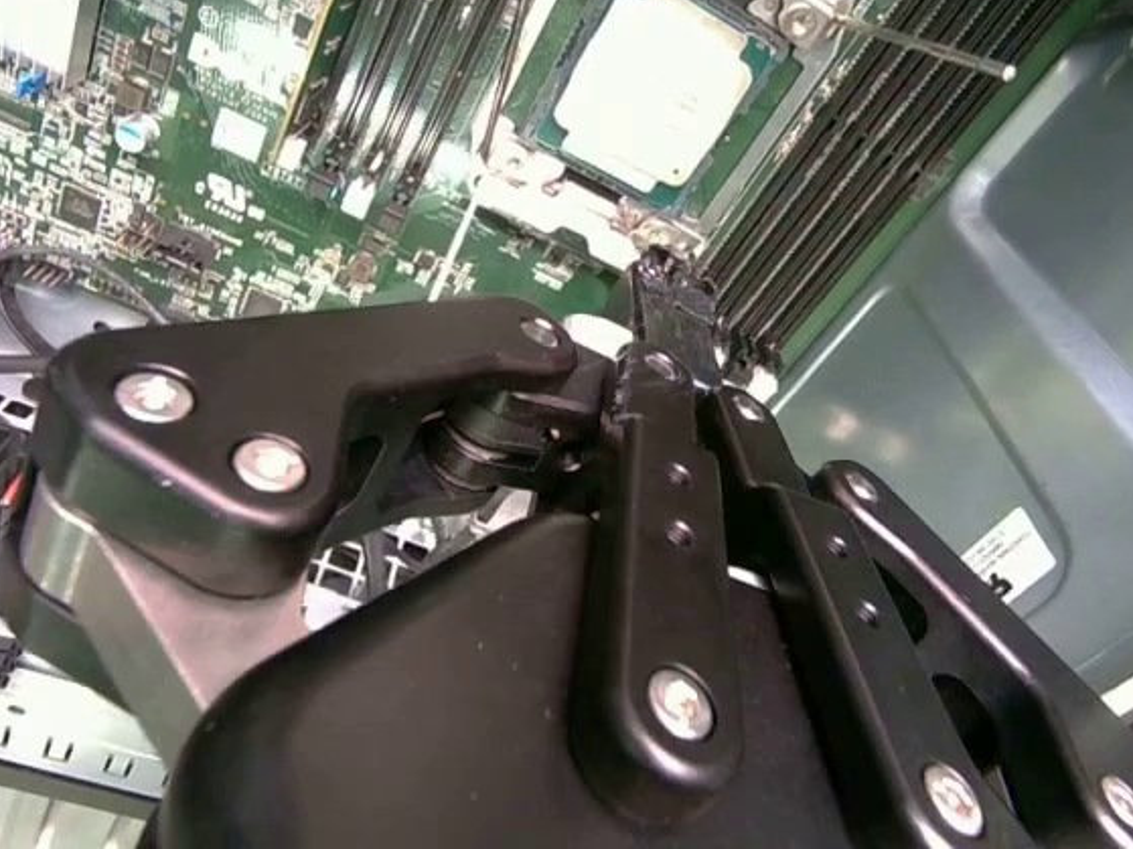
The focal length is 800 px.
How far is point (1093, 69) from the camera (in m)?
0.209
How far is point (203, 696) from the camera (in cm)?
6.0
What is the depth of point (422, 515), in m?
0.104
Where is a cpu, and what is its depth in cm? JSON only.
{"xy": [651, 84], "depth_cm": 21.0}
